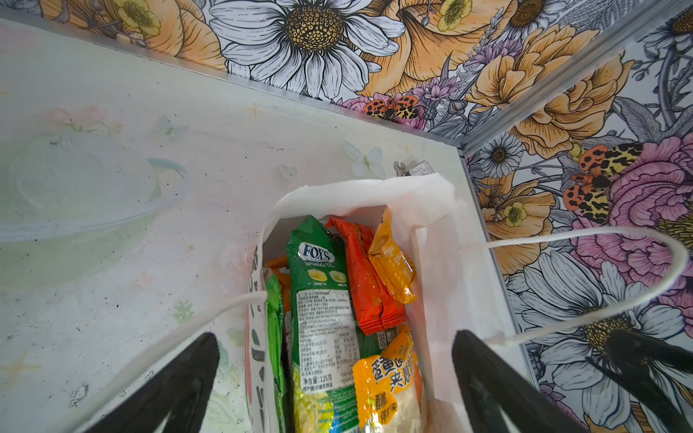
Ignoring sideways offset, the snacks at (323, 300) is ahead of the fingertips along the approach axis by 7 centimeters.
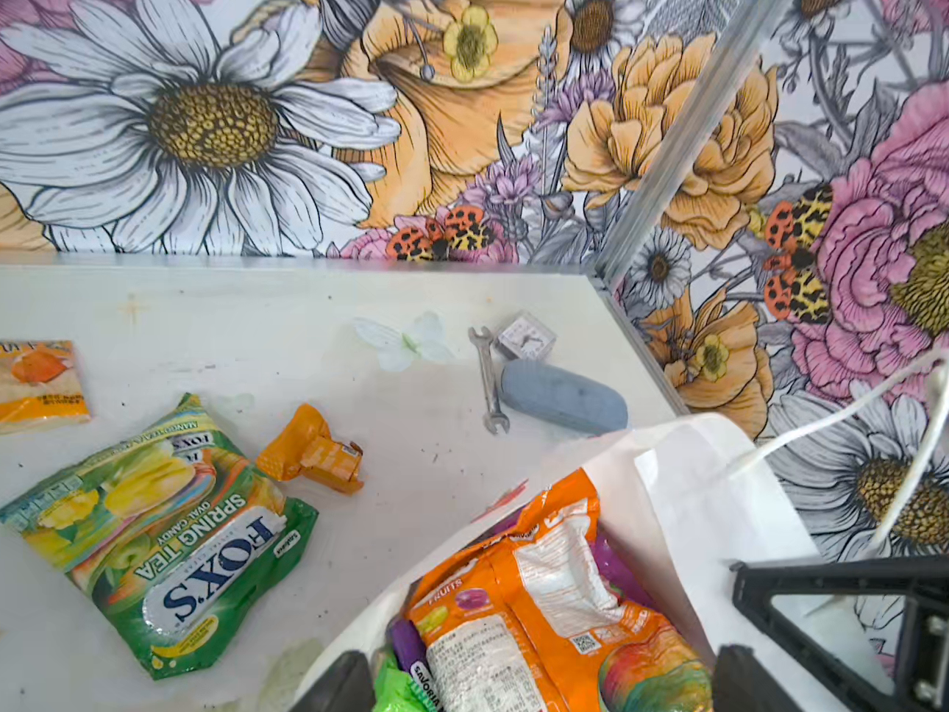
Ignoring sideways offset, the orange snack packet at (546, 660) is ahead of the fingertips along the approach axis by 8 centimeters.
